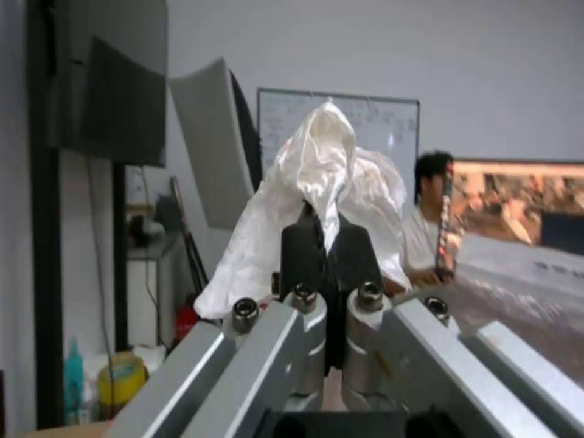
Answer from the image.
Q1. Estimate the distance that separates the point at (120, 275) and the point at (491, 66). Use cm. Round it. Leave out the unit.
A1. 340

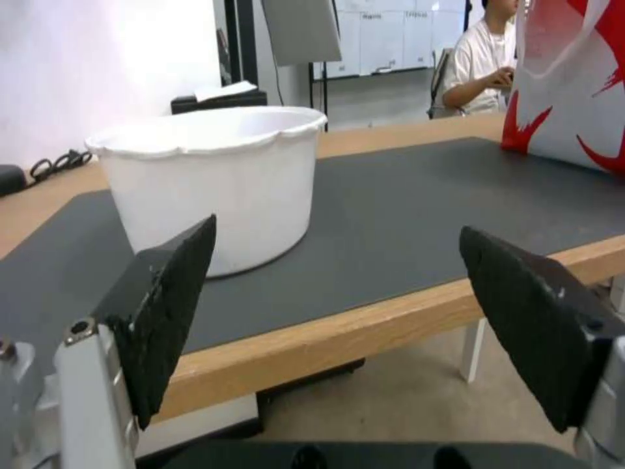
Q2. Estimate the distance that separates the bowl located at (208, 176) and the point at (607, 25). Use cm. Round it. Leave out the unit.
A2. 50

